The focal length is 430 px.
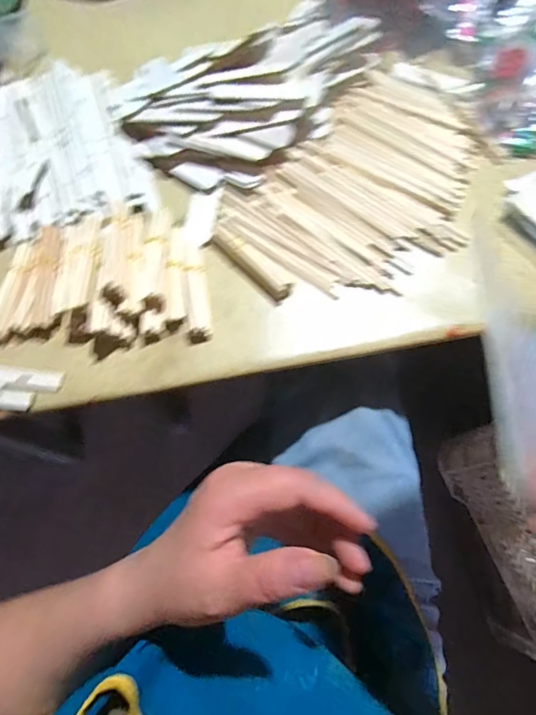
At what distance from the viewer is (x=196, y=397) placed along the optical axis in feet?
3.458

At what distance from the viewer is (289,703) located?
0.281 m

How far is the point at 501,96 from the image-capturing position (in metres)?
0.479

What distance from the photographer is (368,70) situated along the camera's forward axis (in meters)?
0.502

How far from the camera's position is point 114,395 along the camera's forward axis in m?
0.402

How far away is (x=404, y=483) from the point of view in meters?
0.476

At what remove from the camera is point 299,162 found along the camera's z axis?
18.37 inches

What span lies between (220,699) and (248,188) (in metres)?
0.443

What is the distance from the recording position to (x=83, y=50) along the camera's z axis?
581mm

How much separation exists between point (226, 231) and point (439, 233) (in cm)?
21.9

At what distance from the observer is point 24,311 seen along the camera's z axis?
16.26 inches

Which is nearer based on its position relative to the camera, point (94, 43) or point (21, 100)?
point (21, 100)

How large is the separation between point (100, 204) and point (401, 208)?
0.312 meters

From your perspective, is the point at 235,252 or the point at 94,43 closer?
the point at 235,252

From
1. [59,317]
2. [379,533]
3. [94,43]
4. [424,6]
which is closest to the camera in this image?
[59,317]

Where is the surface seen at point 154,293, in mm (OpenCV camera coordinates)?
(-105, -59, 402)

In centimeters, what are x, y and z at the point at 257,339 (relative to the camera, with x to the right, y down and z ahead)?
(-1.0, -1.8, 42.1)

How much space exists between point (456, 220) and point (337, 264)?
13.4 centimetres

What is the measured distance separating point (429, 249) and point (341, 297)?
0.106 m

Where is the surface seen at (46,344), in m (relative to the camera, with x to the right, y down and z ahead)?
(-0.215, -0.013, 0.420)

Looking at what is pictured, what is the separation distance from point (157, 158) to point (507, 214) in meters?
0.374

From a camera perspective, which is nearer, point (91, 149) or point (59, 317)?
point (59, 317)

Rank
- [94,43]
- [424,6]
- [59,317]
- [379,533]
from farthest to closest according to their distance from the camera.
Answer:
1. [94,43]
2. [424,6]
3. [379,533]
4. [59,317]
